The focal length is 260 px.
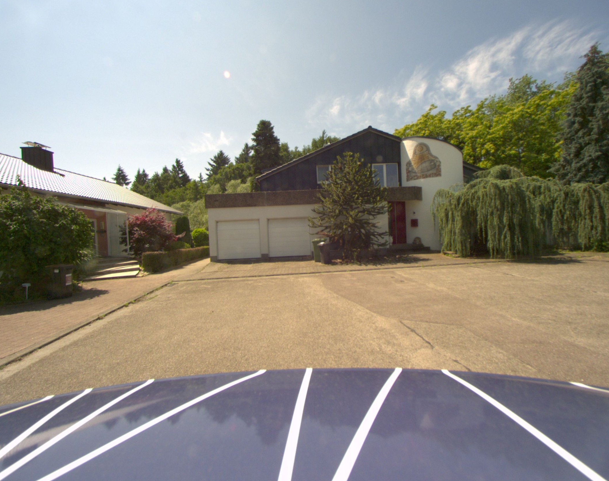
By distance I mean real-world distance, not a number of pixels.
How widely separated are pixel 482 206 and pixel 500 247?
1679 mm

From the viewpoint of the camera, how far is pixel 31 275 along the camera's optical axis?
296 inches

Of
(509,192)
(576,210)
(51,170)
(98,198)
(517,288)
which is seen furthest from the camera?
(51,170)

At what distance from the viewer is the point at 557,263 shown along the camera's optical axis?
9.51m

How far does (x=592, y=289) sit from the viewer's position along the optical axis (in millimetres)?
5980

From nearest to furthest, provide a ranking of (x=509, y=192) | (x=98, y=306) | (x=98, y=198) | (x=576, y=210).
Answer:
(x=98, y=306) → (x=509, y=192) → (x=576, y=210) → (x=98, y=198)

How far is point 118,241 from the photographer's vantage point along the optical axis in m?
15.9

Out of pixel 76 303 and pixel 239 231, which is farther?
pixel 239 231

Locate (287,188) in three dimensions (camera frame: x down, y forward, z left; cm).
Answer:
(-309, 1562, 95)

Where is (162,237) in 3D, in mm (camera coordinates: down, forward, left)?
(-165, 13900, 7373)

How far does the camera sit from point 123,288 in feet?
30.7

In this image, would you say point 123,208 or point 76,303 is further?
point 123,208

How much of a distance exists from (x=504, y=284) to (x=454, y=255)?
16.4 ft

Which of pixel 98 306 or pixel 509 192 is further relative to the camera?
pixel 509 192

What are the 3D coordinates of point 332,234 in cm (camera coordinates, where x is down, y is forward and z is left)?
(-35, 1431, -154)

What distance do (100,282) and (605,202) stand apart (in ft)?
66.6

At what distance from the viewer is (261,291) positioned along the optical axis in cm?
771

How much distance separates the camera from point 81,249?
8.17 m

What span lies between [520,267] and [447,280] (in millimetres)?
3661

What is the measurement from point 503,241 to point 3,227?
49.4 feet

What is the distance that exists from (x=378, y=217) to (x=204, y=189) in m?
76.6

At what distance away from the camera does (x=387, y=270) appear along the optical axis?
9.91 m

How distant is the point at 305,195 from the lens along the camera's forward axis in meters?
13.9
